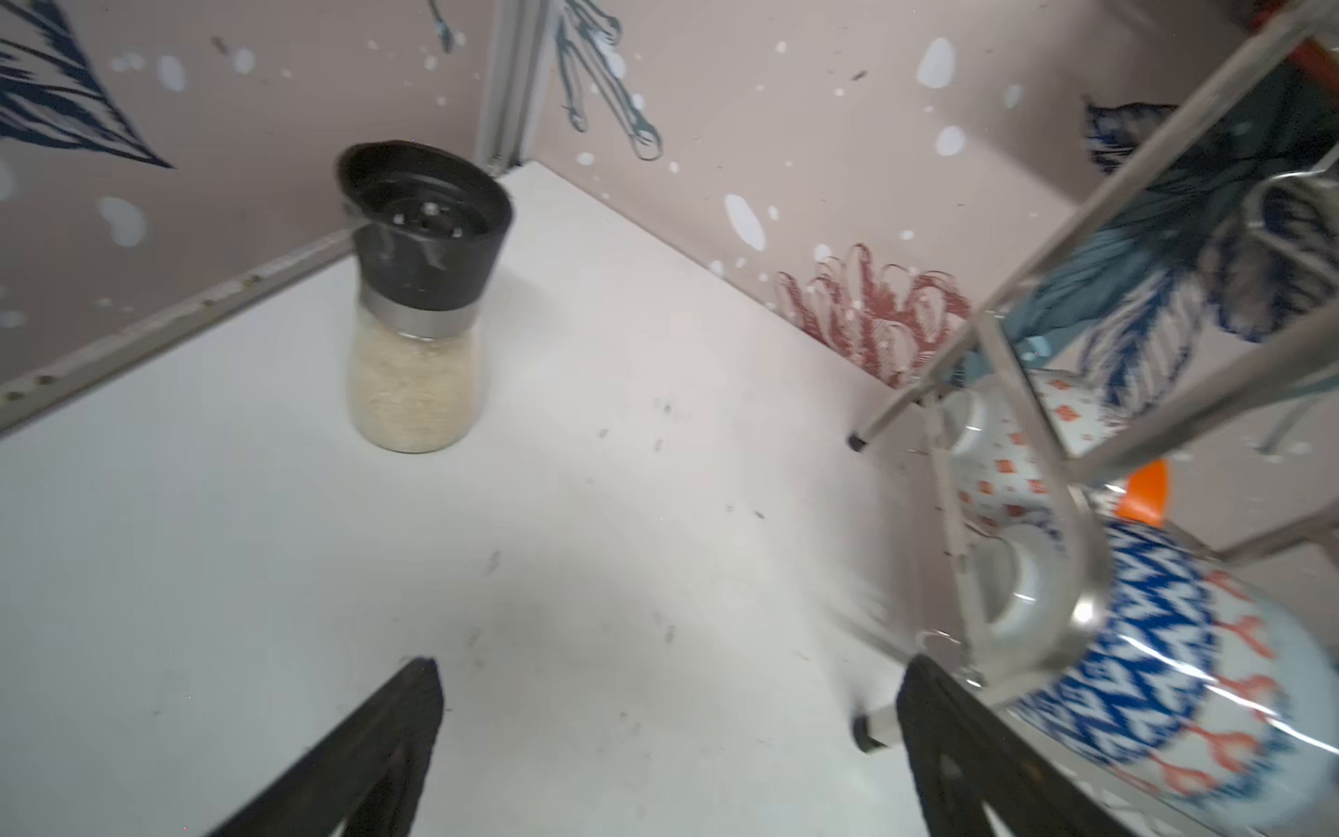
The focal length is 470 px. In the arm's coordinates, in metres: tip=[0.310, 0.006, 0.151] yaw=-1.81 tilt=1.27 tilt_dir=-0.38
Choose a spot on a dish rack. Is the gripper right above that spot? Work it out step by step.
Dish rack: at (1001, 672)
Going straight down, the gripper lands at: (515, 792)
Error right in the image ≈ 0.177 m
Error up in the image ≈ 0.033 m
Image right, in the arm's axes = (cos(yaw), sin(yaw)) = (cos(-1.81), sin(-1.81)) = (-0.237, -0.972)
Image up, in the arm's axes = (-sin(yaw), cos(yaw)) = (0.972, -0.237)
Move = error right * image right + error up * image up = 0.177 * (-0.237, -0.972) + 0.033 * (0.972, -0.237) = (-0.010, -0.180) m
Target = tip + move = (0.310, 0.006) + (-0.010, -0.180) = (0.300, -0.174) m
Length of the move = sqrt((-0.010)^2 + (-0.180)^2) = 0.180 m
Lined up (within 0.02 m)? 0.180 >= 0.02, so no
